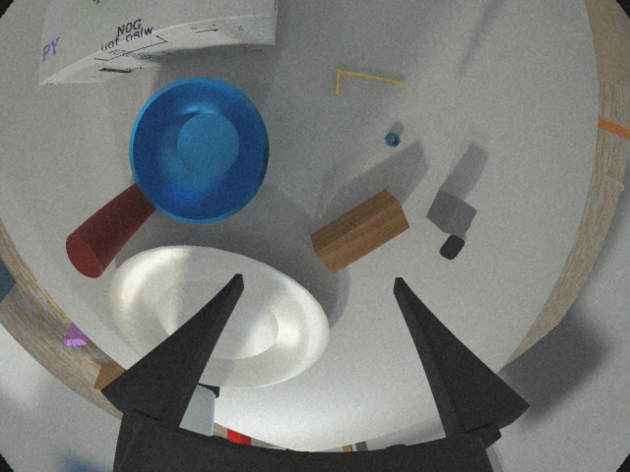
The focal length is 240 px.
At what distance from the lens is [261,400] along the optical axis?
358 millimetres

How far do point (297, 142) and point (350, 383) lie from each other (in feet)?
1.27

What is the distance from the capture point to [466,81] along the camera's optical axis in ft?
0.45

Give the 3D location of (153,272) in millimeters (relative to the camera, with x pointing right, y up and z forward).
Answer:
(-140, -32, 171)

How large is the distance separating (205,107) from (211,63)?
0.103ft

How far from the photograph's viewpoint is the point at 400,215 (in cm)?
16.5

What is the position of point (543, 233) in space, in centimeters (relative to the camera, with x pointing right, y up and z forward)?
(36.0, 0.4, 25.1)

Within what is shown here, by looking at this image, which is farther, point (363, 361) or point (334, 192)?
point (363, 361)

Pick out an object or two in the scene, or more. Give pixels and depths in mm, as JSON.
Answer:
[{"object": "plate", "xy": [255, 330], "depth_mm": 238}, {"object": "cube", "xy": [451, 213], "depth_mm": 168}, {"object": "cylinder", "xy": [107, 231], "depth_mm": 94}, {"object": "hex key", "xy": [360, 75], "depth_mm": 130}, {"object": "bowl", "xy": [199, 149], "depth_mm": 139}, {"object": "block", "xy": [359, 231], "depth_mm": 166}]

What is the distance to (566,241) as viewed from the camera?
0.28m

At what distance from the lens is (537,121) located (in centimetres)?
15.8

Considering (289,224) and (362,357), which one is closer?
(289,224)

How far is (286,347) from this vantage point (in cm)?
25.4

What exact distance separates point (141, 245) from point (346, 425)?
2.336ft

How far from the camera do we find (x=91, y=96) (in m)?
0.10

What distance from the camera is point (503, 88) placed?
0.458 ft

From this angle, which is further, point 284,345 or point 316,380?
point 316,380

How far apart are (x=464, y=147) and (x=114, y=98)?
0.28 meters
